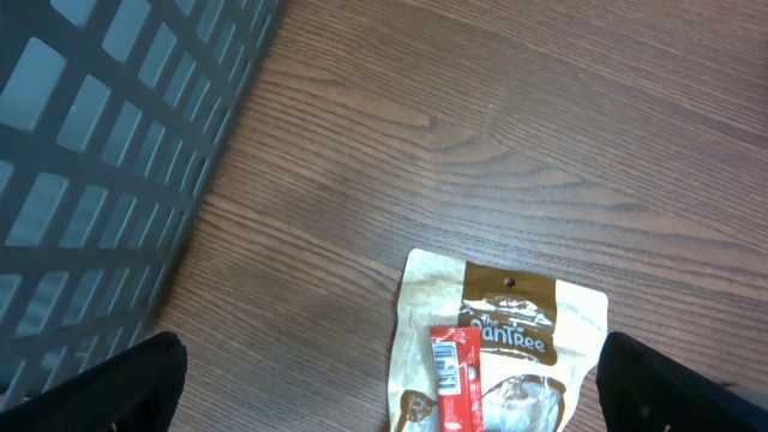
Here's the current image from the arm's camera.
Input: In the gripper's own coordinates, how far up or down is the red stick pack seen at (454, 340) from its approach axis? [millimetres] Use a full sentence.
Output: In the tool frame, the vertical correction needed to align with the red stick pack seen at (454, 340) is 116 mm down.
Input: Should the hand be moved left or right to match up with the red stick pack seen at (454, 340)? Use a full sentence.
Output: Compared with the jaws, the red stick pack seen at (454, 340) is off to the right.
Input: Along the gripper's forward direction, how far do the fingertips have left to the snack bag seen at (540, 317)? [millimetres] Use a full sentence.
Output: Depth-wise, along the approach, the snack bag seen at (540, 317) lies in front of the fingers by 147 mm.
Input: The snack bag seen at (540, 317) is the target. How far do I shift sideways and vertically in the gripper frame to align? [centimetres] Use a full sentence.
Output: The sideways and vertical offset from the gripper's axis to the snack bag seen at (540, 317) is 11.1 cm to the right and 11.4 cm down.
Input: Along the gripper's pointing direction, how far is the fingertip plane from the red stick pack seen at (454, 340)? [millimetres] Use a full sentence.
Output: The red stick pack seen at (454, 340) lies ahead of the gripper tips, along the gripper axis, by 127 mm.
